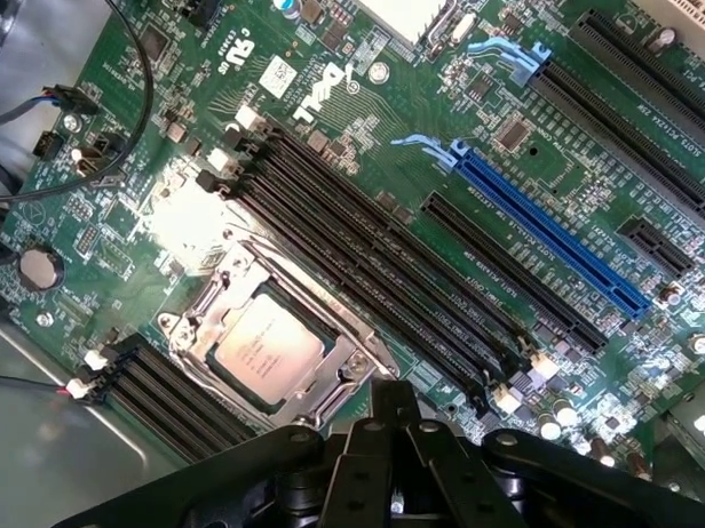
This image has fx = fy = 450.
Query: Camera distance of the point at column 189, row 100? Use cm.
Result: 19.4
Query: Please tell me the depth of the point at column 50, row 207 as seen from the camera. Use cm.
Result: 21.8
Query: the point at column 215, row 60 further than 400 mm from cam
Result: No
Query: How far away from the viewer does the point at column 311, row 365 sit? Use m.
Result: 0.200
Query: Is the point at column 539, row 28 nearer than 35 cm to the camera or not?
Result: Yes
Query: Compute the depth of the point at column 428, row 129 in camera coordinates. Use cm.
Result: 17.7
